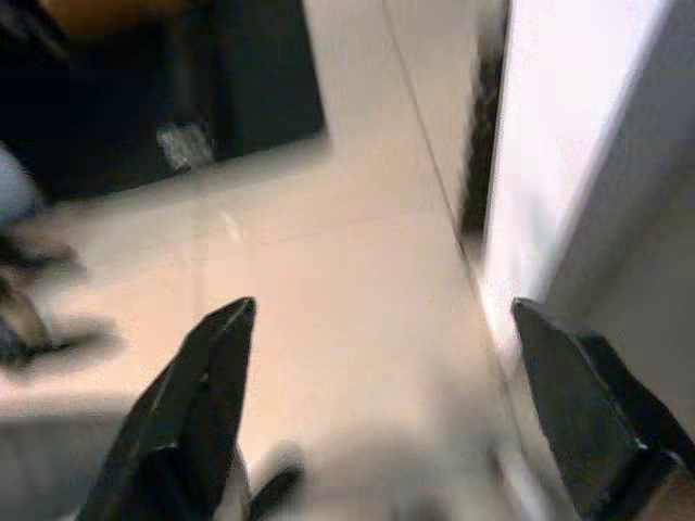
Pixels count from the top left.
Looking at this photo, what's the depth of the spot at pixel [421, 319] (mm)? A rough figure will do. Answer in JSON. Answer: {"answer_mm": 824}
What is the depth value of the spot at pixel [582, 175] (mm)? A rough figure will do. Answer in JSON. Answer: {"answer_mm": 278}
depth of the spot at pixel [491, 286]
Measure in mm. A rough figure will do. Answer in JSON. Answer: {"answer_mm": 712}
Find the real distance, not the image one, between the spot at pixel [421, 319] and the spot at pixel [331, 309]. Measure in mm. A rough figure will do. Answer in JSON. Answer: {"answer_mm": 173}
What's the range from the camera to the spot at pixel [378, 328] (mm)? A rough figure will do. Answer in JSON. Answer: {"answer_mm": 831}
